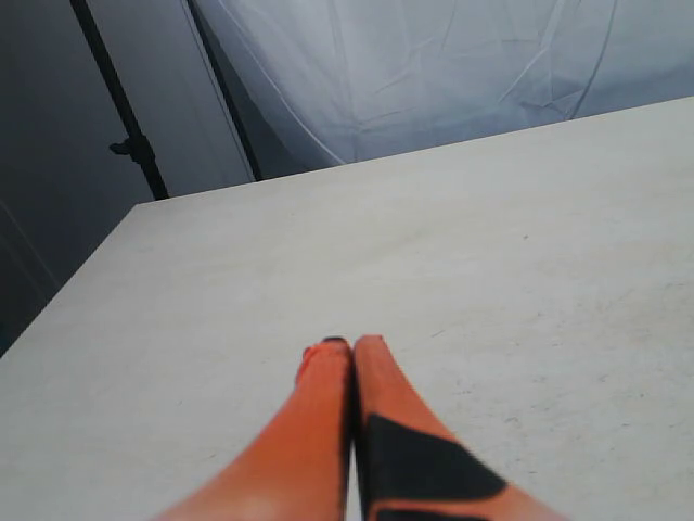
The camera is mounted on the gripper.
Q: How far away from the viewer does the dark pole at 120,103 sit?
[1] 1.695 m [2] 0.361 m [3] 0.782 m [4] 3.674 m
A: [3] 0.782 m
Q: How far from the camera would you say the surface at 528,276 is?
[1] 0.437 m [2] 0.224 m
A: [1] 0.437 m
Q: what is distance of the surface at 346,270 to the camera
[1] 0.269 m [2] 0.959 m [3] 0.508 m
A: [3] 0.508 m
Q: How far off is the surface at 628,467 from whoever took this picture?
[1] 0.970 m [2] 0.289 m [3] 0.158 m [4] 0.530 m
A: [2] 0.289 m
